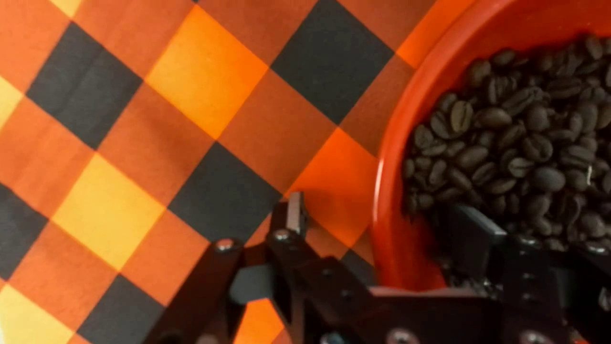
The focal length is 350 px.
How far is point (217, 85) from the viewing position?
0.516 feet

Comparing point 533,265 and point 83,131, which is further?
point 83,131

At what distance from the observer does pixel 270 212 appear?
166 millimetres

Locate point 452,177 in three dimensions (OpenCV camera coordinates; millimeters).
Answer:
(61, 2, 144)

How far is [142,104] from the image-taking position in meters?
0.159

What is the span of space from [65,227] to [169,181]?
0.186ft

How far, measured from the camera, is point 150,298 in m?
0.174

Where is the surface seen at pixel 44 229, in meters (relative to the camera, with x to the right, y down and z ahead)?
(-0.127, 0.027, 0.170)

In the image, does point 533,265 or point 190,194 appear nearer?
point 533,265

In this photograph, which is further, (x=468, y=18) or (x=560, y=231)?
(x=560, y=231)

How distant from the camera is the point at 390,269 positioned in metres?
0.133

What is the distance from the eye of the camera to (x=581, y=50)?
0.142 metres

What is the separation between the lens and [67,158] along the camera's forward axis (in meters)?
0.164

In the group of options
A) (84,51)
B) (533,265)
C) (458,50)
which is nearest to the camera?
(533,265)

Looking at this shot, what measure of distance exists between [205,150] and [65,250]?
3.38 inches

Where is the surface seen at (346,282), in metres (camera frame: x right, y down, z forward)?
(0.011, 0.029, 0.092)

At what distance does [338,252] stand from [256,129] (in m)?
0.071

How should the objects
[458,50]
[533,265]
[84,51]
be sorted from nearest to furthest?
[533,265]
[458,50]
[84,51]

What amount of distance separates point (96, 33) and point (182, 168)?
70 millimetres

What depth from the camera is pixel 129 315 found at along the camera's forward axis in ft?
0.578

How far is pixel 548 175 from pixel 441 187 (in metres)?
0.039

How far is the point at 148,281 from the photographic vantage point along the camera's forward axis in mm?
173

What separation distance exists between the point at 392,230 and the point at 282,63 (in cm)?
8.5
